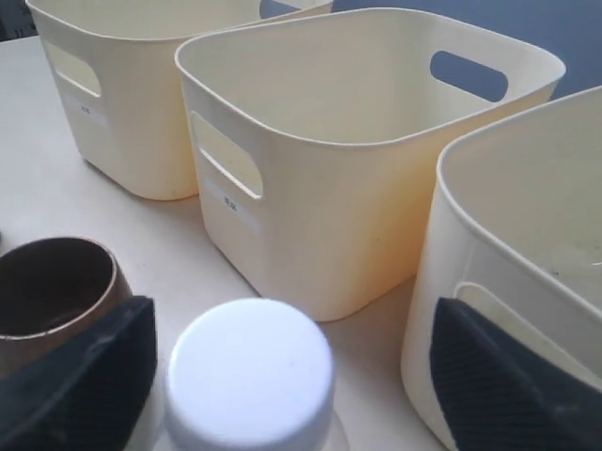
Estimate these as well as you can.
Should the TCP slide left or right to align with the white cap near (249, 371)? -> Compared with the jaws, the white cap near (249, 371) is off to the left.
